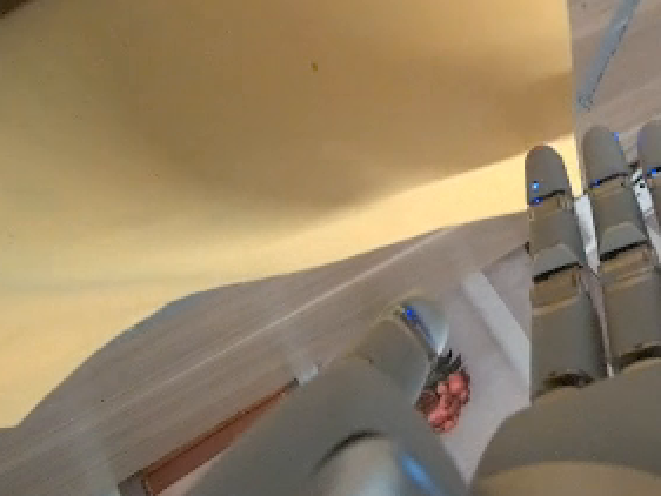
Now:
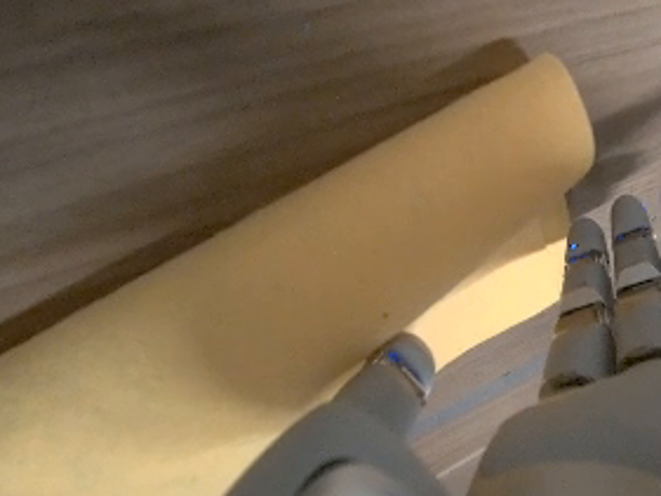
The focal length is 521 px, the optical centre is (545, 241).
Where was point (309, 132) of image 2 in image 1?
out of view
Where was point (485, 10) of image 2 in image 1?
out of view
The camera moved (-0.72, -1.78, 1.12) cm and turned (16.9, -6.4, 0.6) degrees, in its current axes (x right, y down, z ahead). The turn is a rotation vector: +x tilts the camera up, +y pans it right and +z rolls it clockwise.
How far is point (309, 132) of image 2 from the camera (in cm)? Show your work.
In image 1: out of view, so can't triangulate
Estimated depth ≈ 12.2 cm
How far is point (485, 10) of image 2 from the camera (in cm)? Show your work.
In image 1: out of view, so can't triangulate
Estimated depth ≈ 12.5 cm
